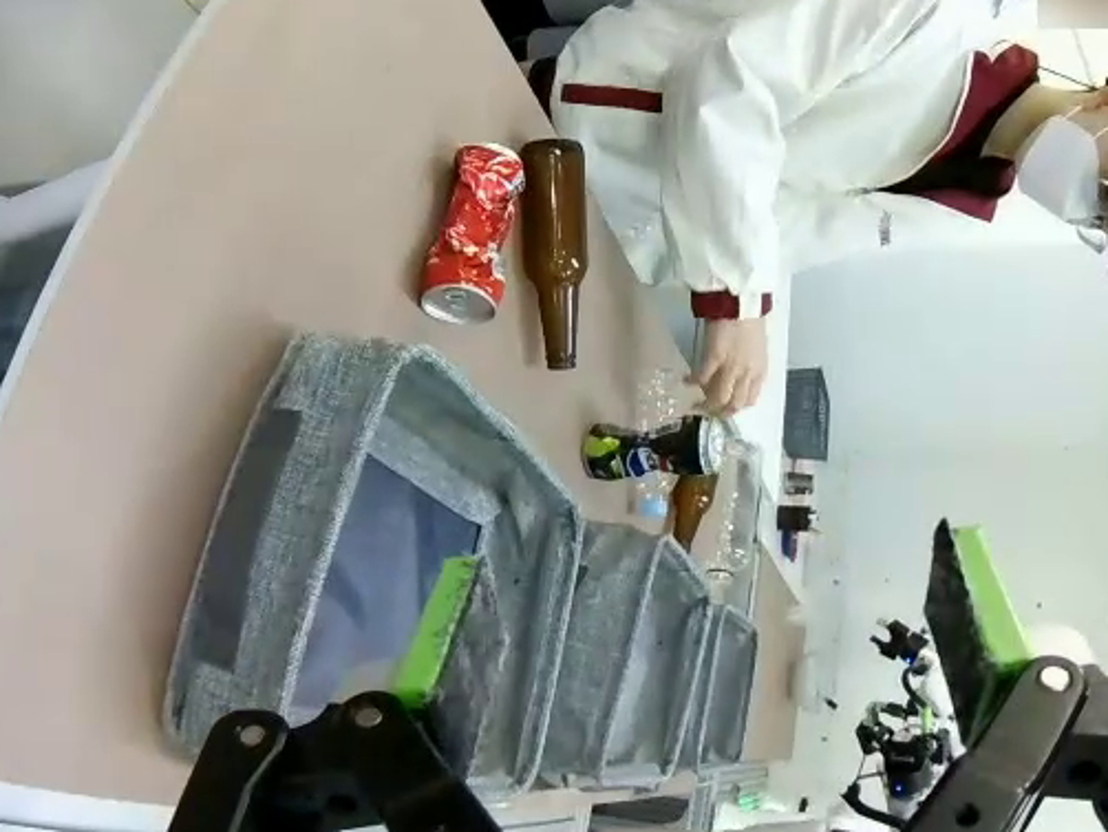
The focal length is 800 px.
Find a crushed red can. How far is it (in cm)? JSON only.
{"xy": [462, 279], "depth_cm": 52.2}
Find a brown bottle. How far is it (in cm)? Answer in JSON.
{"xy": [555, 164], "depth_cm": 65.1}
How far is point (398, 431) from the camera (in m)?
0.494
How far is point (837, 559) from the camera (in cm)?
362.7
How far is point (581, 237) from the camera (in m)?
0.678
